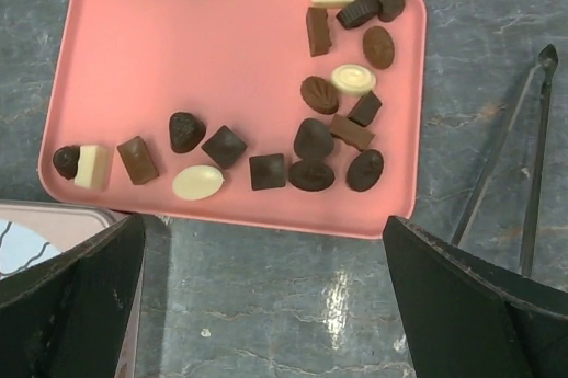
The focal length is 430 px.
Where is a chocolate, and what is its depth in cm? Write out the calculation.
Pixel: (223, 147)
Opposite edges: (213, 135), (237, 159)
Apparent size = √((237 - 213)² + (159 - 135)²) = 34 px
Actual size ≈ 2.7 cm
Distance = focal length × actual size / apparent size = 430 × 2.7 / 34 = 34.1 cm
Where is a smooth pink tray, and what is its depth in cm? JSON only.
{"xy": [167, 37], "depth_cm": 37.2}
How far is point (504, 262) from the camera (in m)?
0.33
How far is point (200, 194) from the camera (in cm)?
33.6
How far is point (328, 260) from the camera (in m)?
0.34
